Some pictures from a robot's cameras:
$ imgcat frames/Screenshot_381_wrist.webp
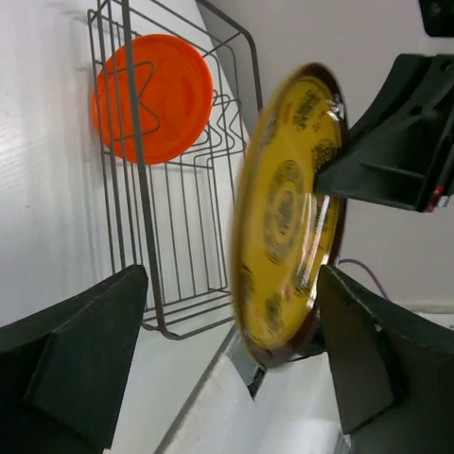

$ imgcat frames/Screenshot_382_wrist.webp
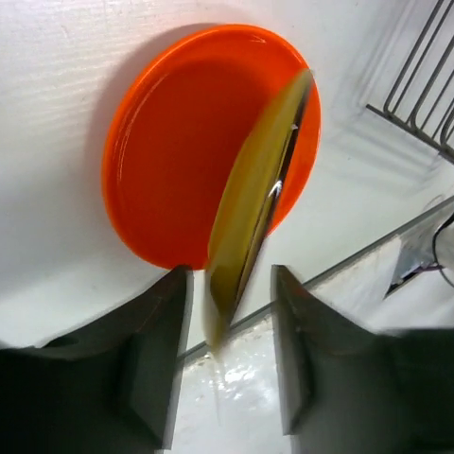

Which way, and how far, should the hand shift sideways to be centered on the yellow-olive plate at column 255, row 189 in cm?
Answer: 1.0 centimetres to the right
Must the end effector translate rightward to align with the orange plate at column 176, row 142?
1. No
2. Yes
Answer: 1
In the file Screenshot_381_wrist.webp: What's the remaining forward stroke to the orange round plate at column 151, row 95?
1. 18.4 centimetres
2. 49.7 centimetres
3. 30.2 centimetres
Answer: 3
